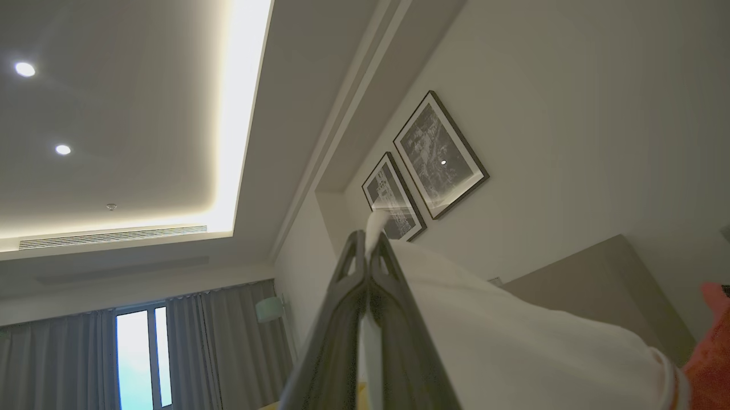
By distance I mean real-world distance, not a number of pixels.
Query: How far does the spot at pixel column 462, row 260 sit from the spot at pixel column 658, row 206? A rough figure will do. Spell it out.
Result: eighty-one centimetres
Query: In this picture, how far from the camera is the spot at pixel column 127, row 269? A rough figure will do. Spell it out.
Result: two hundred eighty-seven centimetres
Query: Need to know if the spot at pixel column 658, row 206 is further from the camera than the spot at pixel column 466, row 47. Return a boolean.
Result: false
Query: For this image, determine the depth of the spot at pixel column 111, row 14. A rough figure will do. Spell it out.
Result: one hundred twenty-two centimetres
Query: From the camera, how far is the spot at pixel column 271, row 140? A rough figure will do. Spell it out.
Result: two hundred three centimetres
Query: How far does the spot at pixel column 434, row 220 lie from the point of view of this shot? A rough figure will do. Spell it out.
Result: one hundred sixty-three centimetres
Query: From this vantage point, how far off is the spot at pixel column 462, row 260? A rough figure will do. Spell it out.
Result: one hundred forty-nine centimetres
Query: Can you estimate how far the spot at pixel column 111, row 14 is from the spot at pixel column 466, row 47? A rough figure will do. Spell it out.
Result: one hundred seventy-one centimetres
